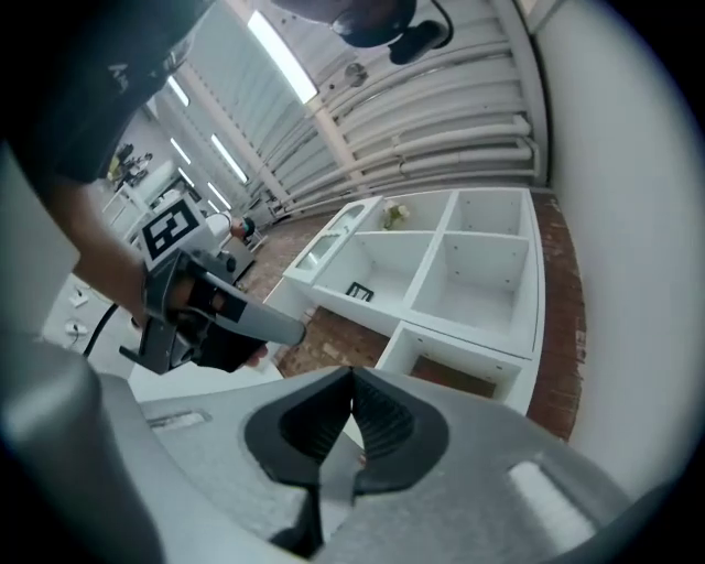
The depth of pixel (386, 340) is 0.71m.
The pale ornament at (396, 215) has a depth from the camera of 0.84m.
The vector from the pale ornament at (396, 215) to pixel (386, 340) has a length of 0.64m.
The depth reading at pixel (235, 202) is 4.51m.
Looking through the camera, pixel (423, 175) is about 1.26m away.
